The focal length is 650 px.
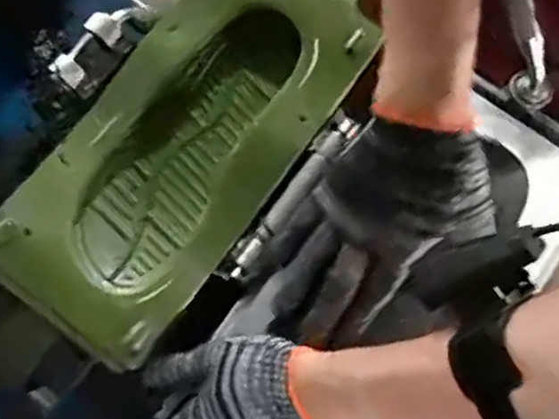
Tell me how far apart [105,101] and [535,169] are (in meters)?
0.365

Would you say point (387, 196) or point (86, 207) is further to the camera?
point (86, 207)

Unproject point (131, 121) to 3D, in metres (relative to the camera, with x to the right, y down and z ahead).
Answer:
(-0.126, -0.076, 0.550)

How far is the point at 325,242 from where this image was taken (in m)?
0.485

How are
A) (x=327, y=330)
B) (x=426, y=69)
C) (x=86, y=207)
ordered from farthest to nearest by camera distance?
(x=86, y=207)
(x=327, y=330)
(x=426, y=69)

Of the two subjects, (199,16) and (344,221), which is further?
(199,16)

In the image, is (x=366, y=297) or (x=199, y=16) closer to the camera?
(x=366, y=297)

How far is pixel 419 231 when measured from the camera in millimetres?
459

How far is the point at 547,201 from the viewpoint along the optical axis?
549 mm

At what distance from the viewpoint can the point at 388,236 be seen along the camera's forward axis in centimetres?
45.9

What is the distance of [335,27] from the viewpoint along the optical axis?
55.4 centimetres

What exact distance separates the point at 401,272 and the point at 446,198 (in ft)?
0.199

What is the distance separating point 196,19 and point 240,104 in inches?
3.23

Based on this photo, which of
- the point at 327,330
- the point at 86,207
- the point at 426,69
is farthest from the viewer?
the point at 86,207

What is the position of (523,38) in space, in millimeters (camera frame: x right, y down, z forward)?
(203, -143, 551)

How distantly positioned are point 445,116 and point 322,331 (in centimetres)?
17.9

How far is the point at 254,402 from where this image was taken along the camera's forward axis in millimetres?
461

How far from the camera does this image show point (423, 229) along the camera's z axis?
0.460m

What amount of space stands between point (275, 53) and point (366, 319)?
0.238 metres

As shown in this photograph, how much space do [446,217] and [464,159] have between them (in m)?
0.042

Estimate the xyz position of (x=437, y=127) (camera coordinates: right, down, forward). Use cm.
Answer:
(10.8, -5.7, 45.1)

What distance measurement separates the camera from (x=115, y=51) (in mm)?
545

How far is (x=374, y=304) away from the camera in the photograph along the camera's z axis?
0.477 m
